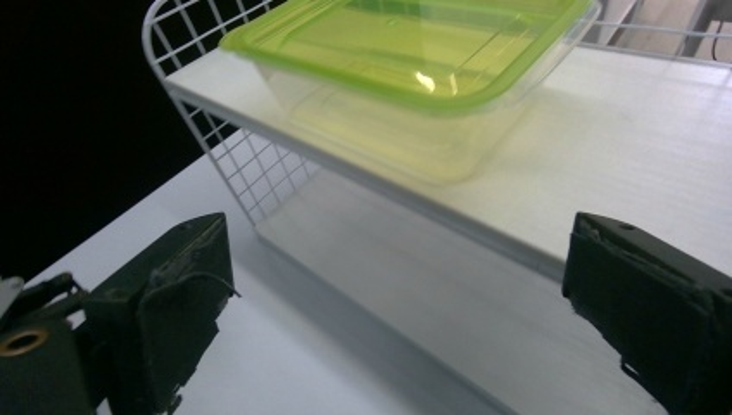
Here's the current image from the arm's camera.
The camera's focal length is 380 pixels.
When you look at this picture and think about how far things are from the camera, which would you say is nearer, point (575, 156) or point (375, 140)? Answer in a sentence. Between point (575, 156) and point (375, 140), the lens is nearest to point (575, 156).
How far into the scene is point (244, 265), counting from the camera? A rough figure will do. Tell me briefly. Point (244, 265) is at a depth of 42 centimeters.
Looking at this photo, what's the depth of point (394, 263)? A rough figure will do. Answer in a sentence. The estimated depth of point (394, 263) from the camera is 36 centimeters.
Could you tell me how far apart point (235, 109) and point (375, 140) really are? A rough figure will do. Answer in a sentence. The actual distance between point (235, 109) and point (375, 140) is close to 11 centimeters.
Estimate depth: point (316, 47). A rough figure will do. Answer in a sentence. The distance from the camera to point (316, 47) comes out to 20 centimeters.
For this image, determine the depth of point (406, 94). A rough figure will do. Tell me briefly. The distance from the camera to point (406, 94) is 13 centimeters.
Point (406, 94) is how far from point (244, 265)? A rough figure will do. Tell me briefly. The distance of point (244, 265) from point (406, 94) is about 34 centimeters.
